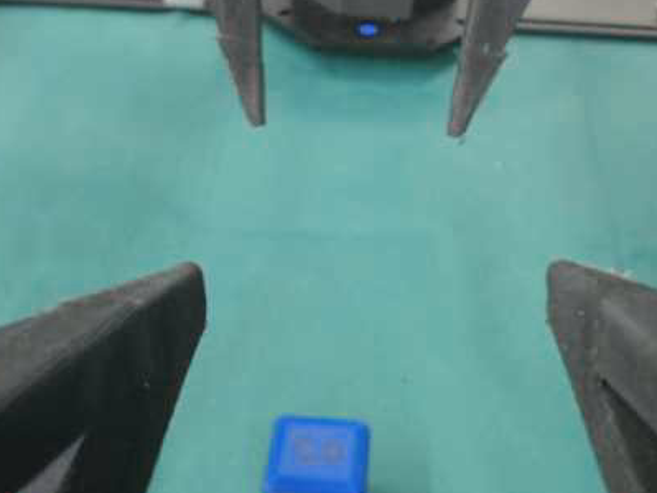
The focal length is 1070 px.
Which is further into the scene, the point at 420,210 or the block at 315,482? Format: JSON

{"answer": "point at 420,210"}

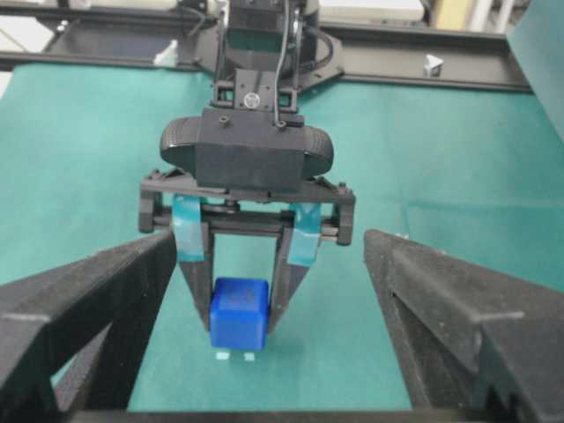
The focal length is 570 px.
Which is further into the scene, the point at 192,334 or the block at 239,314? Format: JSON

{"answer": "point at 192,334"}

